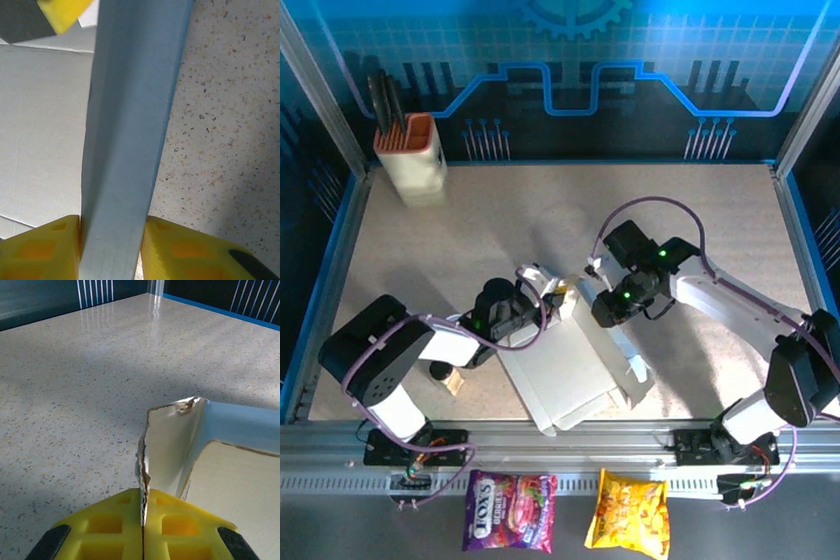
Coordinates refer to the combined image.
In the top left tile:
need the TCP aimed at the box near 129,117, camera frame up or down? Up.
What lateral offset separates the box near 129,117 from the gripper's fingertips? Right: 0.6 centimeters.
